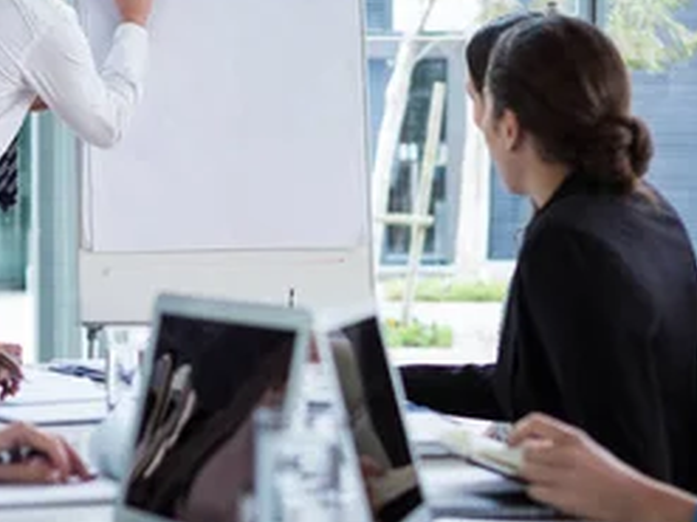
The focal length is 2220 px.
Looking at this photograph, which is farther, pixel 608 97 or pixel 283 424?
pixel 608 97

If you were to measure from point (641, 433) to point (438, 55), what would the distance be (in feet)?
12.3

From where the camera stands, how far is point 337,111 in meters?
5.58

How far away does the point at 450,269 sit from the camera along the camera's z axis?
22.4ft

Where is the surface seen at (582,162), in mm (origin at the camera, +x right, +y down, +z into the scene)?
(356, -150, 3410)

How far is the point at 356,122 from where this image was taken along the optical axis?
5.59 metres

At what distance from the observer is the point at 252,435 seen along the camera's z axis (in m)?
2.12

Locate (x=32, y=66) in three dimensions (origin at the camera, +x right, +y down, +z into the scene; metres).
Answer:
(-0.75, -0.46, 5.24)

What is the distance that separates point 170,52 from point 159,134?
21 cm

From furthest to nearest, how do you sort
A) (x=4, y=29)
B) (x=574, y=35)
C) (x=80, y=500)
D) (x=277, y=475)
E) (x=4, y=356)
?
(x=4, y=29) > (x=4, y=356) > (x=574, y=35) > (x=80, y=500) > (x=277, y=475)

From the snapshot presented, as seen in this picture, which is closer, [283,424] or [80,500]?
[283,424]

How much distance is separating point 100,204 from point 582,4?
1891 mm

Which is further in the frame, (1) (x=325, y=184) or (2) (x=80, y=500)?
(1) (x=325, y=184)

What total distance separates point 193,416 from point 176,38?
339cm

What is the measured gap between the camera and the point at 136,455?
2387mm

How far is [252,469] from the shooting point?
211 cm

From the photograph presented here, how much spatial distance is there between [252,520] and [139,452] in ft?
1.31

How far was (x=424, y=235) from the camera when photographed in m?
6.83

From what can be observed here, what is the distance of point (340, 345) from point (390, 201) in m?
4.58

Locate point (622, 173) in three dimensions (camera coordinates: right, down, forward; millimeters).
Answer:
(414, -132, 3393)

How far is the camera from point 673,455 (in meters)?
3.33

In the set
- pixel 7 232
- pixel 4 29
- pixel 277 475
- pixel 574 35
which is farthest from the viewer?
pixel 7 232

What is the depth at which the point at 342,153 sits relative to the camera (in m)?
5.59
